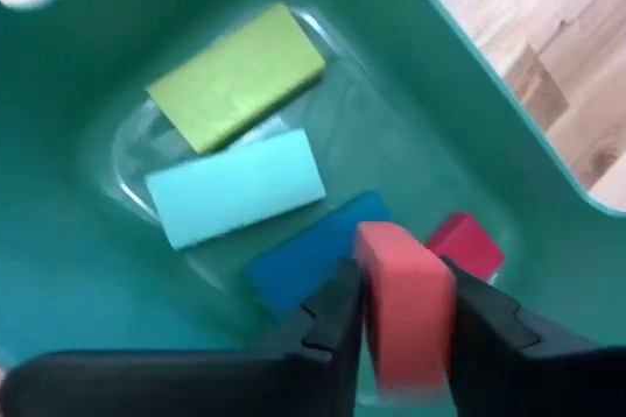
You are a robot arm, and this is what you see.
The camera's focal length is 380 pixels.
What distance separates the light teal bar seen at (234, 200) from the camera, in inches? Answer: 5.7 inches
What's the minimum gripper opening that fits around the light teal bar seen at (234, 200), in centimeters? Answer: 2.9 centimeters
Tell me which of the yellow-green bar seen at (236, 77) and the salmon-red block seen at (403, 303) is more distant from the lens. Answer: The yellow-green bar
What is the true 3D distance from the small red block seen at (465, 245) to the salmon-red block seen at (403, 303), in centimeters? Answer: 9.9 centimeters
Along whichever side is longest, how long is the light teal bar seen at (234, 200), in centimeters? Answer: 6.2 centimeters
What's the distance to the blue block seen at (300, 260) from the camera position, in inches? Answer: 5.9 inches
